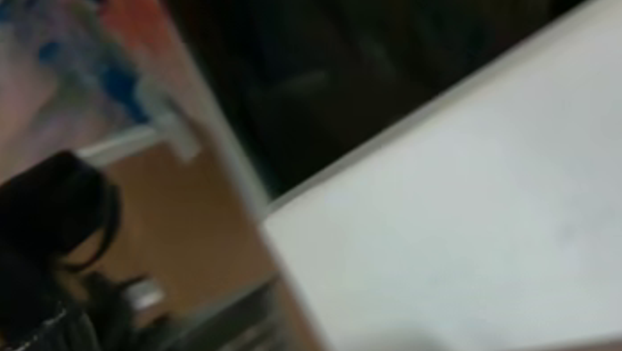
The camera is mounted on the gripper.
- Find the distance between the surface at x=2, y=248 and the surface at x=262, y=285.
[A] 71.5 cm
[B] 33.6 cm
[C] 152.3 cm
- [B]
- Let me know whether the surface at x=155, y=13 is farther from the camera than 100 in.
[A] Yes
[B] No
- [B]
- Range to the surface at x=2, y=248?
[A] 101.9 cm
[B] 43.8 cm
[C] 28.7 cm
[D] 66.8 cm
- [B]
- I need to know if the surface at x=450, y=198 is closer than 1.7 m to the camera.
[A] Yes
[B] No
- [A]
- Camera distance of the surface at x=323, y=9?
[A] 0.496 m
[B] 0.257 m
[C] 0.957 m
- [C]
